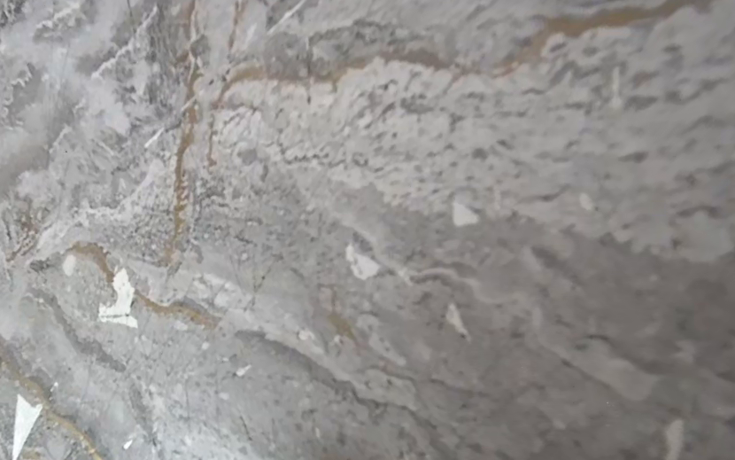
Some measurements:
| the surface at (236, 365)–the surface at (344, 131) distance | 5.0 cm. |
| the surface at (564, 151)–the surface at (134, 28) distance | 9.4 cm. |
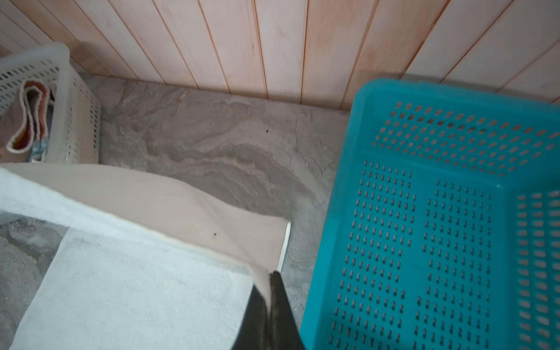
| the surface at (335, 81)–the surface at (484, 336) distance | 34.8 cm. |
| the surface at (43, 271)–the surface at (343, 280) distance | 46.7 cm. |
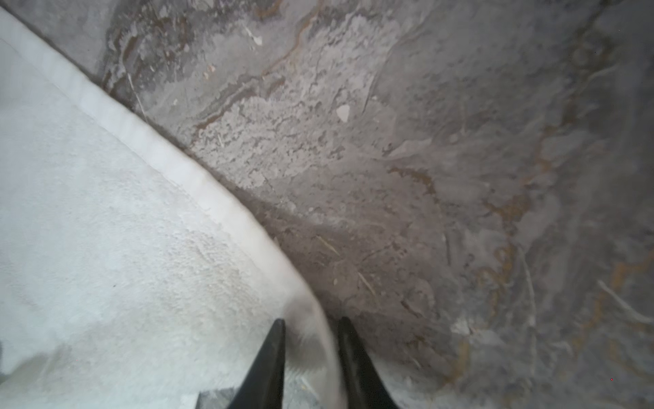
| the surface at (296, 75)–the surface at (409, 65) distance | 4.2 cm. |
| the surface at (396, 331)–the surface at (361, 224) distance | 4.2 cm. |
